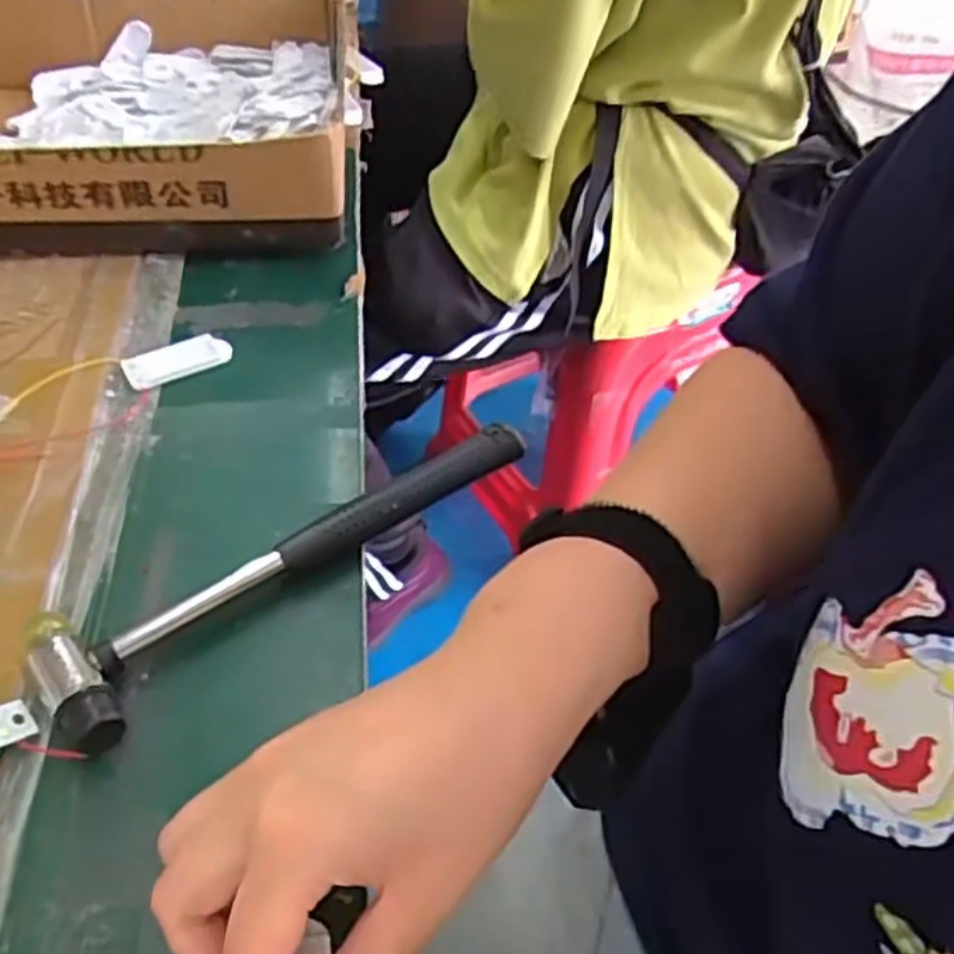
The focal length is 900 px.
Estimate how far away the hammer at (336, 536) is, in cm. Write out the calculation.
Opposite edges: (34, 698), (525, 451)
Real size across the view ≈ 23.9 cm
Size in pixels = sqrt((525 - 34)^2 + (698 - 451)^2) = 550 px
Distance = focal length * real size / size in pixels = 900 * 23.9 / 550 = 39.1 cm
